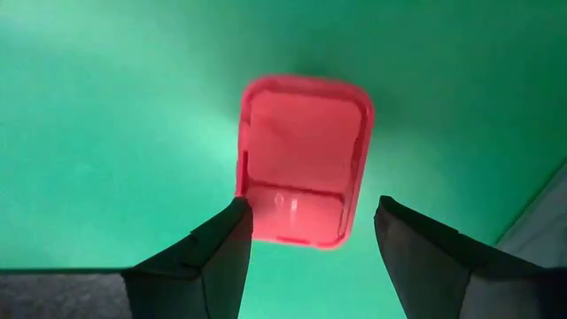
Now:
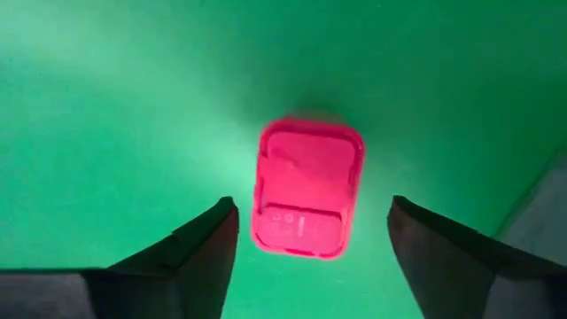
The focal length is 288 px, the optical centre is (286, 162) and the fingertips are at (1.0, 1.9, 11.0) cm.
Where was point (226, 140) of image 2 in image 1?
[210, 110]
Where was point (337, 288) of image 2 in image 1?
[337, 280]
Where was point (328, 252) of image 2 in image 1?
[327, 241]
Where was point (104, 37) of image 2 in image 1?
out of view
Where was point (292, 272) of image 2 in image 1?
[285, 263]
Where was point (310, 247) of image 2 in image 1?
[305, 235]
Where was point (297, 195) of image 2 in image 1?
[289, 172]
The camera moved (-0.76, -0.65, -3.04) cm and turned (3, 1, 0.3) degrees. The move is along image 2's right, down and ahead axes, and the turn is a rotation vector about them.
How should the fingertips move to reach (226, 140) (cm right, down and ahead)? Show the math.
Match in image 1: (210, 110)
Lens distortion: small
With the camera's turn undone = (210, 110) rotated by (-3, -1, -0.3) degrees = (205, 126)
Disparity in x = 205 - 226 = -21 px
Pixels from centre = 205 - 286 = -81 px
Depth = (focal length × move right - pixels from centre × move ahead) / disparity = (288 × (-0.76) - (-81) × (-3.04)) / (-21) = (-218.88 - 246.24) / (-21) = -465.12 / (-21) = 22.1 cm
Right of the camera = (x - centre x) × depth / focal length = (226 - 286) × 22.1 / 288 = -4.6 cm
Down from the camera = (y - centre y) × depth / focal length = (140 - 162) × 22.1 / 288 = -1.7 cm
From the fingertips = (right, down, depth) - fingertips = (-4.6, -1.7, 22.1) - (1.0, 1.9, 11.0) = (-5.6, -3.6, 11.1) cm
Between the fingers? no
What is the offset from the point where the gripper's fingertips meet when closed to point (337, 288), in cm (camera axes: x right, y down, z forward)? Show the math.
Match in image 1: (337, 280)
Lens distortion: small
With the camera's turn undone = (337, 280) rotated by (-3, -1, -0.3) degrees = (334, 297)
Disparity in y = 297 - 288 = 9 px, too small to triangulate
Estimated depth ≈ 23.8 cm
Right of the camera = (x - centre x) × depth / focal length = (337 - 286) × 23.8 / 288 = 4.2 cm
Down from the camera = (y - centre y) × depth / focal length = (288 - 162) × 23.8 / 288 = 10.4 cm
From the fingertips = (right, down, depth) - fingertips = (4.2, 10.4, 23.8) - (1.0, 1.9, 11.0) = (3.2, 8.5, 12.8) cm
Between the fingers? no
